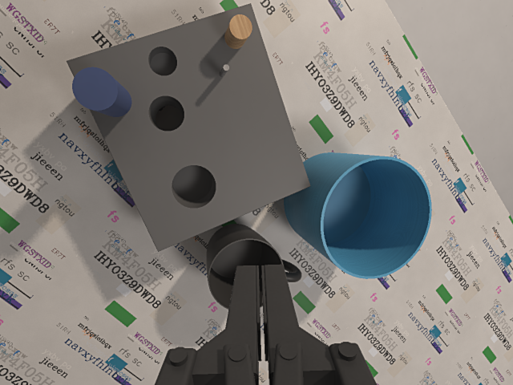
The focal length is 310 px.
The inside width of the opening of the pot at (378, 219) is 10.8 centimeters.
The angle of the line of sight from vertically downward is 17°.
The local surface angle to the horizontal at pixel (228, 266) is 0°.
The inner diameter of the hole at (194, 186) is 3.7 centimeters.
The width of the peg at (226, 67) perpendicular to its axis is 0.4 centimeters.
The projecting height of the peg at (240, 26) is 2.6 centimeters.
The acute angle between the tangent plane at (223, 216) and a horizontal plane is 0°.
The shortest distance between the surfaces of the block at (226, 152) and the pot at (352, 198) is 0.6 centimeters.
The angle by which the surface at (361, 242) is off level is 89°.
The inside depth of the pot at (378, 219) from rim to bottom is 9.3 centimeters.
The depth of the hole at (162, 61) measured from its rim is 1.8 centimeters.
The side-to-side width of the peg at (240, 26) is 1.7 centimeters.
